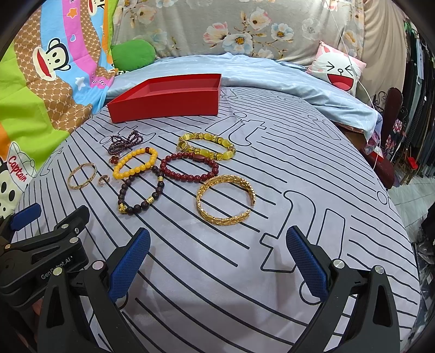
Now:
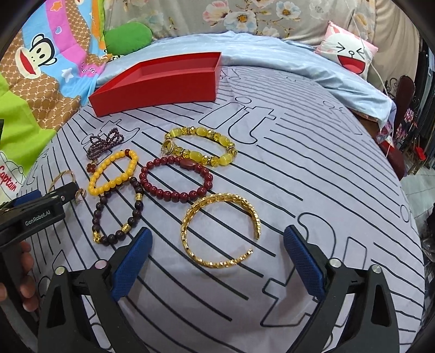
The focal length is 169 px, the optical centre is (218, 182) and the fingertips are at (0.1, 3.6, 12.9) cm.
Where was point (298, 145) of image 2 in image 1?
[284, 147]
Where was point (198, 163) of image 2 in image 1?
[207, 157]
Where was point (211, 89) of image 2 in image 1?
[214, 105]
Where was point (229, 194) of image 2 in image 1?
[232, 175]
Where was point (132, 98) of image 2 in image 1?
[146, 109]
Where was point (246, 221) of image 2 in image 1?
[244, 194]
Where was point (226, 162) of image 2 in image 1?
[228, 157]
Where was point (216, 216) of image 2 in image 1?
[222, 191]
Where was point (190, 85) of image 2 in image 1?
[197, 101]
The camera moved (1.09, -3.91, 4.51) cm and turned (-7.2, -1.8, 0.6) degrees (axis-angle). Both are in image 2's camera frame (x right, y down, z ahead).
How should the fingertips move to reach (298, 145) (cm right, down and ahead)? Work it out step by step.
Same point in image 1: (284, 147)
Lens distortion: large, but it has little effect on this depth
Corrected for the turn = (284, 147) rotated by (7.2, 1.8, -0.6) degrees = (292, 123)
Parallax in y = 123 - 145 = -22 px
Pixels from centre = 123 - 182 = -59 px
Depth = (focal length · move down - pixels from centre · move ahead) / parallax = (169 · (-3.91) - (-59) · 4.51) / (-22) = (-660.79 - (-266.09)) / (-22) = -394.7 / (-22) = 17.9 cm
Right of the camera ≈ 9.4 cm
Down from the camera ≈ -4.5 cm
Offset = (right, down, depth) - fingertips = (9.4, -4.5, 17.9) - (0.1, 3.6, 12.9) = (9.3, -8.1, 5.0) cm
Between the fingers? no
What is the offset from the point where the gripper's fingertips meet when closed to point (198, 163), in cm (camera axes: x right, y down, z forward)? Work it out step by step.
Same point in image 1: (207, 157)
Lens distortion: small
Corrected for the turn = (207, 157) rotated by (7.2, 1.8, -0.6) degrees = (212, 135)
Parallax in y = 135 - 163 = -28 px
Pixels from centre = 135 - 182 = -47 px
Depth = (focal length · move down - pixels from centre · move ahead) / parallax = (169 · (-3.91) - (-47) · 4.51) / (-28) = (-660.79 - (-211.97)) / (-28) = -448.82 / (-28) = 16.0 cm
Right of the camera = (x - centre x) · depth / focal length = (198 - 218) · 16.0 / 169 = -1.9 cm
Down from the camera = (y - centre y) · depth / focal length = (163 - 182) · 16.0 / 169 = -1.8 cm
Offset = (right, down, depth) - fingertips = (-1.9, -1.8, 16.0) - (0.1, 3.6, 12.9) = (-2.0, -5.4, 3.1) cm
Between the fingers? no
